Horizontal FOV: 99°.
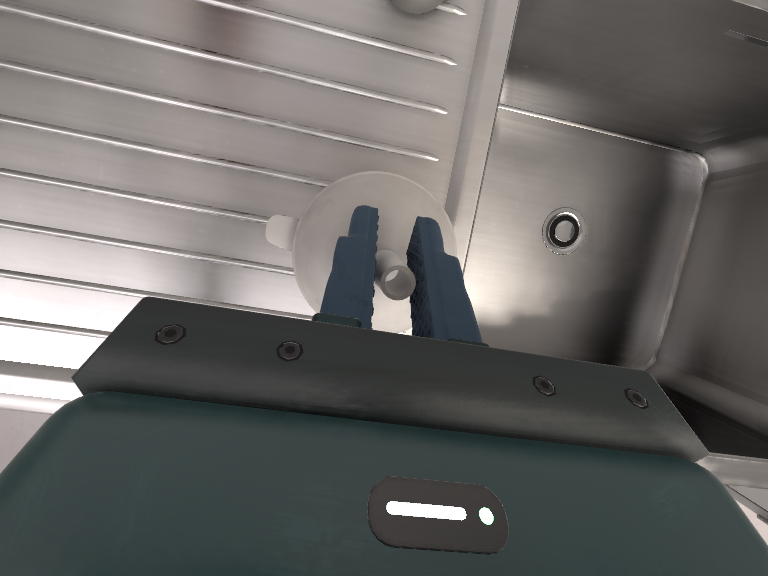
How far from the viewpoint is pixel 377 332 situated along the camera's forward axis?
6.8cm

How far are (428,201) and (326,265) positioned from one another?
0.265ft

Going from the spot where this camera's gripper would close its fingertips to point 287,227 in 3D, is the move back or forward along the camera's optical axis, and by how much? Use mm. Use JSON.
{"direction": "forward", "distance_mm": 72}

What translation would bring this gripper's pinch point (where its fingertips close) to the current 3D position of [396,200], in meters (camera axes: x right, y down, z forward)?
(0.003, -0.026, 0.045)

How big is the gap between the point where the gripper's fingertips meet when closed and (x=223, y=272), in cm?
23.2

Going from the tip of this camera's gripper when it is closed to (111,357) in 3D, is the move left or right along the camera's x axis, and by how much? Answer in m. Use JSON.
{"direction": "left", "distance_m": 0.048}

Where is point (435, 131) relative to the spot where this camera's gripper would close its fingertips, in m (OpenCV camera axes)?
(0.046, -0.127, 0.169)

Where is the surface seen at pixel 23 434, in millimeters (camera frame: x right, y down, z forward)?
(-1305, 530, 1179)

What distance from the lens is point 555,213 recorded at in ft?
2.059

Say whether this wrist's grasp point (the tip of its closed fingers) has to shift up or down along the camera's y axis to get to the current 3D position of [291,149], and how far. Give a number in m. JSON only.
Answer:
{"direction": "up", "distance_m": 0.105}

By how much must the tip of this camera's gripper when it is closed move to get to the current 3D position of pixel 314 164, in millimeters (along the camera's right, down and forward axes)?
(-71, -92, 162)

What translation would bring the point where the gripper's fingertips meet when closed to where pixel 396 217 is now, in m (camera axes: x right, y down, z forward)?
(0.003, -0.013, 0.033)

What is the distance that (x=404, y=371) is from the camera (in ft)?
0.201

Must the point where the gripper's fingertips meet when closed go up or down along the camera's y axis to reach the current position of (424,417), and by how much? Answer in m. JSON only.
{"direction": "down", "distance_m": 0.048}

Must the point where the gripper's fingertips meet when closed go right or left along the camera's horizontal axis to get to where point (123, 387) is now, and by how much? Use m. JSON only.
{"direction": "left", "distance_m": 0.044}

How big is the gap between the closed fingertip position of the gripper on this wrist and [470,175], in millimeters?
208

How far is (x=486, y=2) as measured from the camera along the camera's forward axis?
1.010ft

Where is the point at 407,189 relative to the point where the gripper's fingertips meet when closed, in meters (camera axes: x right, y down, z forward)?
(0.011, -0.037, 0.060)

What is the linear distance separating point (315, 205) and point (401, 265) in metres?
0.123

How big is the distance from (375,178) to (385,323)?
0.095 m
